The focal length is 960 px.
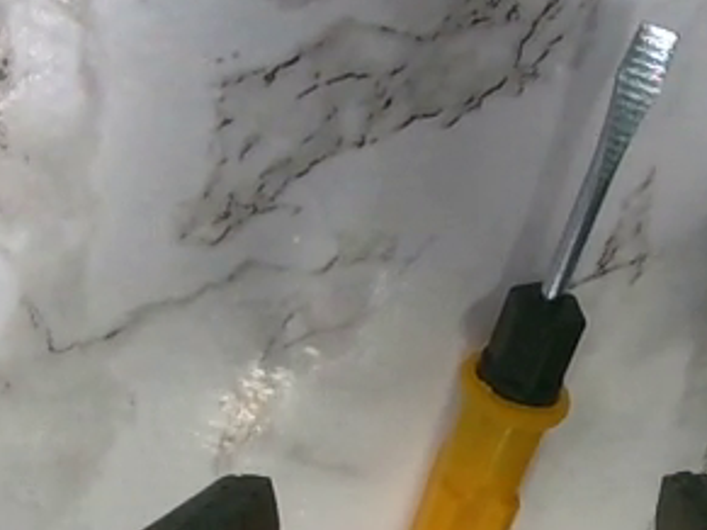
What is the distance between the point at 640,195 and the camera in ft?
0.494

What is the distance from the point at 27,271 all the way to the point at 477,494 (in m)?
0.082

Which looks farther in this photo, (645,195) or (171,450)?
(171,450)

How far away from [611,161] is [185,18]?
63 millimetres

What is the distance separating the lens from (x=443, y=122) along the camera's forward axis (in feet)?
0.484

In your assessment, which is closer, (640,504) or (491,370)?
(491,370)

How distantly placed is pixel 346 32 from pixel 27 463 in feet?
0.321

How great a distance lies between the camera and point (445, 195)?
0.501ft

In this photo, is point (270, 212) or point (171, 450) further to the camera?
point (171, 450)

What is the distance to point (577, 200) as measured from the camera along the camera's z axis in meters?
0.145

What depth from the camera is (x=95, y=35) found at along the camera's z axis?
145 millimetres

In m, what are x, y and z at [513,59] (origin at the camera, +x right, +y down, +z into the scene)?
(0.024, -0.030, 0.142)

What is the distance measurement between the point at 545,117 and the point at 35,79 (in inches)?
2.91

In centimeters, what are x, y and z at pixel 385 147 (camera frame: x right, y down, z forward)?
(0.5, -1.8, 15.0)

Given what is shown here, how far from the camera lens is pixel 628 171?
0.489ft

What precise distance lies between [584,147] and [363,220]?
0.037m

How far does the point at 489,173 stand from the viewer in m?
0.151

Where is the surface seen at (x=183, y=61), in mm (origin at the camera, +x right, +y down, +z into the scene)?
(-24, -29, 146)

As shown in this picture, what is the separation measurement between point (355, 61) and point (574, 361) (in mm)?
64

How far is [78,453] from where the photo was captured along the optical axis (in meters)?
0.179

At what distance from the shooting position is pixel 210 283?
16.2 cm
